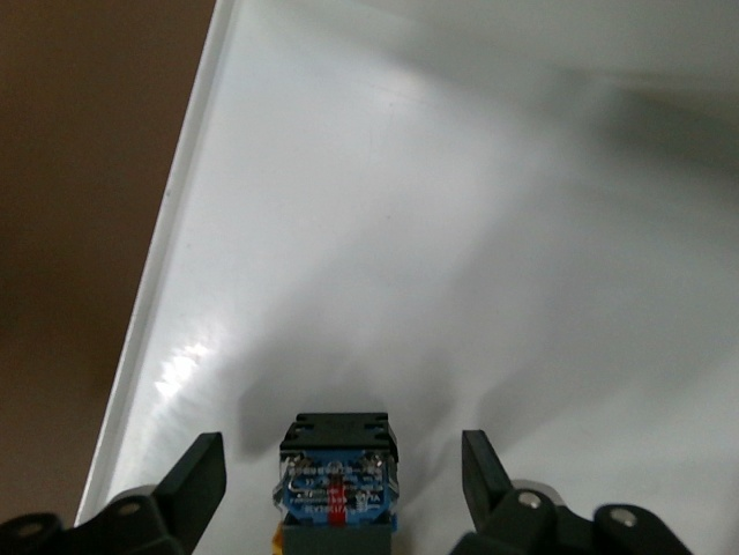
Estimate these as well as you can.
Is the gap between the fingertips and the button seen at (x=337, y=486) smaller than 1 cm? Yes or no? no
